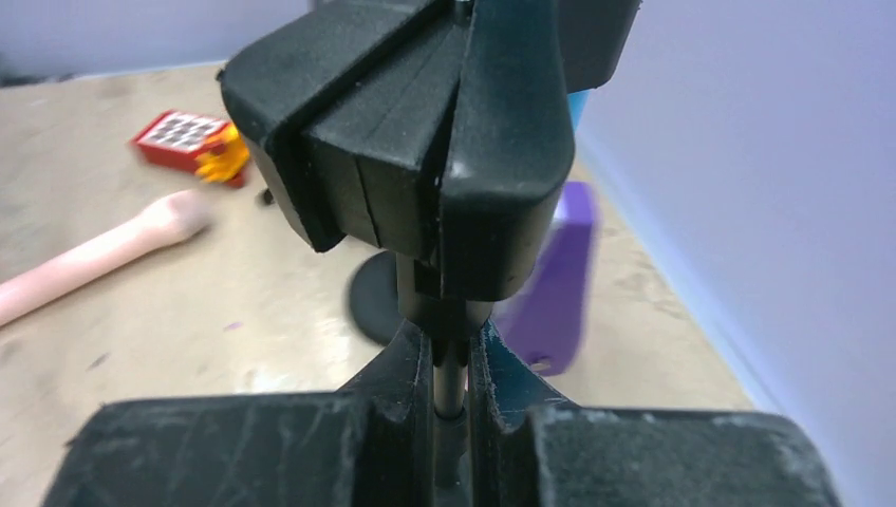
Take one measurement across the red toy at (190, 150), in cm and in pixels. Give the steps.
Real span ≈ 6.7 cm
Edge pixels: (185, 171), (199, 115)
Span in the image = √((199 - 185)² + (171 - 115)²) = 58 px
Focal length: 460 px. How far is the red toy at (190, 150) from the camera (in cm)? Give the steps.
Depth = focal length × real span / span in the image = 460 × 6.7 / 58 = 53.1 cm
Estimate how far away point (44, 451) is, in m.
0.36
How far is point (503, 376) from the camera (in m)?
0.09
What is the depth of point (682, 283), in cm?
51.3
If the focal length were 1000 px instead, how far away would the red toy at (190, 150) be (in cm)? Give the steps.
Depth = focal length × real span / span in the image = 1000 × 6.7 / 58 = 115.5 cm
